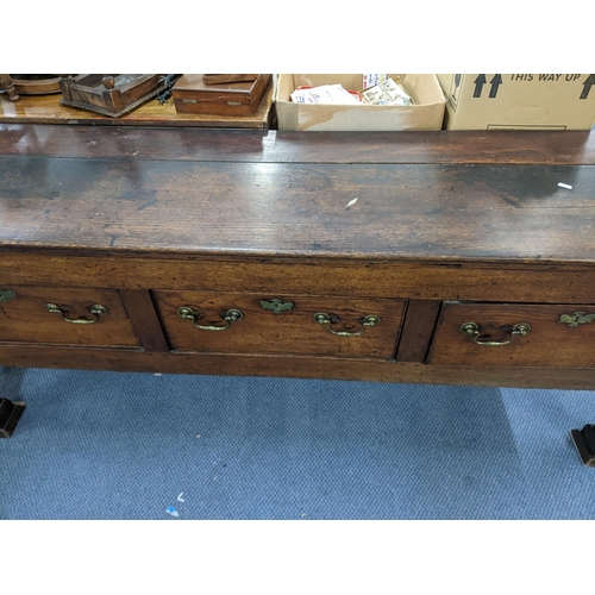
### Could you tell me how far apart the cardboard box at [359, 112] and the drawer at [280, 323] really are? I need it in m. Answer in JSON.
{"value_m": 0.55}

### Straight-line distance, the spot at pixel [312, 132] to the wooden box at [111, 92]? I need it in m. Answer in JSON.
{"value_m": 0.50}

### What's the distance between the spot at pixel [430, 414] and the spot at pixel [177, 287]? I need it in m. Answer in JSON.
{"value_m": 0.84}

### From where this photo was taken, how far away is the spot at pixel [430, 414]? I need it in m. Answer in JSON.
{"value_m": 1.70}

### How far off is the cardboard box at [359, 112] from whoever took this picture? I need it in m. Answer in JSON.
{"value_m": 1.46}

